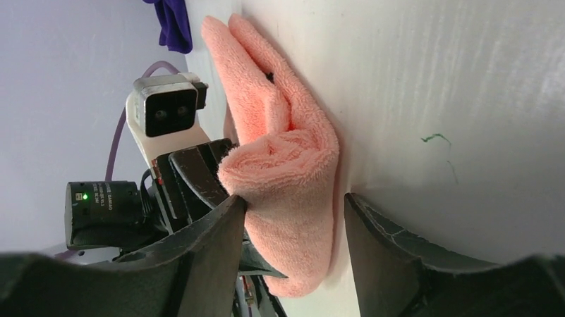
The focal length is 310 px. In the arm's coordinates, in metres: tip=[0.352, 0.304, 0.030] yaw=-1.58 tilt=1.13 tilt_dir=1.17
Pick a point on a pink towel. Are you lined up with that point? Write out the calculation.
Pink towel: pixel (277, 170)
Going straight down, the gripper lands at: (294, 198)
Gap right in the picture ≈ -0.002 m
Gap up in the picture ≈ 0.017 m
Picture right, in the arm's axes = (cos(yaw), sin(yaw)) = (cos(-1.58), sin(-1.58)) = (-0.009, -1.000)
Picture up, in the arm's axes = (-sin(yaw), cos(yaw)) = (1.000, -0.009)
Move = gap right × picture right + gap up × picture up = -0.002 × (-0.009, -1.000) + 0.017 × (1.000, -0.009) = (0.017, 0.002) m
Target = tip + move = (0.352, 0.304) + (0.017, 0.002) = (0.369, 0.306) m
Distance to move = √(0.017² + 0.002²) = 0.017 m
Lined up (within 0.02 m)? 0.017 < 0.02, so yes
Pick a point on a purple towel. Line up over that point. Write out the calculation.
Purple towel: pixel (177, 22)
Going straight down, the gripper lands at: (294, 198)
Gap right in the picture ≈ -0.415 m
Gap up in the picture ≈ 0.044 m
Picture right, in the arm's axes = (cos(yaw), sin(yaw)) = (cos(-1.58), sin(-1.58)) = (-0.009, -1.000)
Picture up, in the arm's axes = (-sin(yaw), cos(yaw)) = (1.000, -0.009)
Move = gap right × picture right + gap up × picture up = -0.415 × (-0.009, -1.000) + 0.044 × (1.000, -0.009) = (0.048, 0.415) m
Target = tip + move = (0.352, 0.304) + (0.048, 0.415) = (0.400, 0.719) m
Distance to move = √(0.048² + 0.415²) = 0.418 m
Lined up already (within 0.02 m)? 0.418 ≥ 0.02, so no
